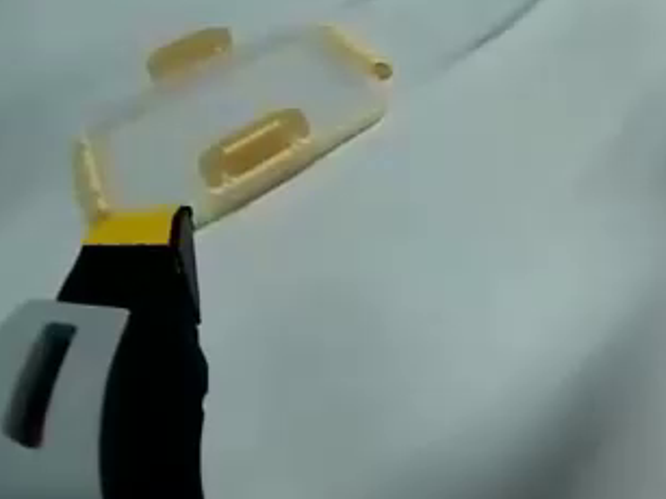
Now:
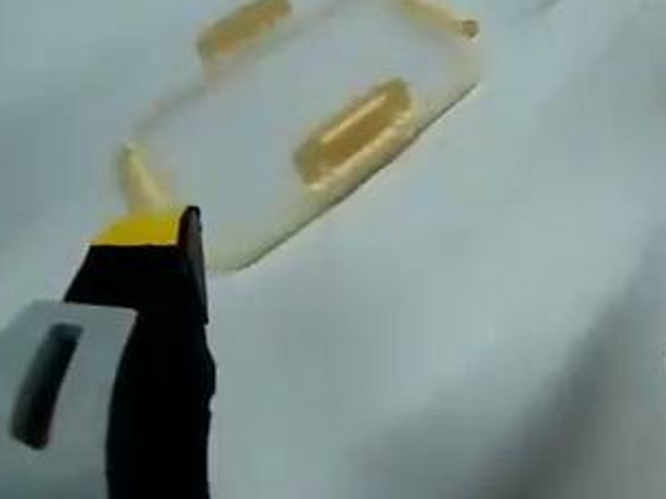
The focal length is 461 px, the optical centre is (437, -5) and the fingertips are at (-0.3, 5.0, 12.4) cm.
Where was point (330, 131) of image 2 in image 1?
[232, 145]
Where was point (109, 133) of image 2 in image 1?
[69, 130]
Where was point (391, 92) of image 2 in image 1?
[288, 119]
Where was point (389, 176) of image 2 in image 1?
[285, 191]
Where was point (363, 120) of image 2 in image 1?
[260, 139]
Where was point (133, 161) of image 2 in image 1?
[85, 156]
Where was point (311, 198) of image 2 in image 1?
[213, 200]
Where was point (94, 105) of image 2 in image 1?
[61, 107]
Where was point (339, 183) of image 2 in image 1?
[238, 190]
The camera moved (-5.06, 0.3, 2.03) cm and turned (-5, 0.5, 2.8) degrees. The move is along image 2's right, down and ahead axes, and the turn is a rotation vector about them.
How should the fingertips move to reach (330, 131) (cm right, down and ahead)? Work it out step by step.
In image 1: (232, 145)
Lens distortion: too large to triangulate
Depth by eye ≈ 16.9 cm
Right of the camera ≈ -4.1 cm
Down from the camera ≈ 5.2 cm
From the fingertips = (right, down, depth) - fingertips = (-4.1, 5.2, 16.9) - (-0.3, 5.0, 12.4) = (-3.8, 0.2, 4.5) cm
Would closing now pinch that exact spot? no
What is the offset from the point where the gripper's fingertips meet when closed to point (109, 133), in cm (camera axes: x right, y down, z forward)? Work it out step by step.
In image 1: (69, 130)
Lens distortion: too large to triangulate
Depth by eye ≈ 20.0 cm
Right of the camera ≈ -18.2 cm
Down from the camera ≈ 7.7 cm
From the fingertips = (right, down, depth) - fingertips = (-18.2, 7.7, 20.0) - (-0.3, 5.0, 12.4) = (-17.9, 2.7, 7.6) cm
Would closing now pinch that exact spot? no
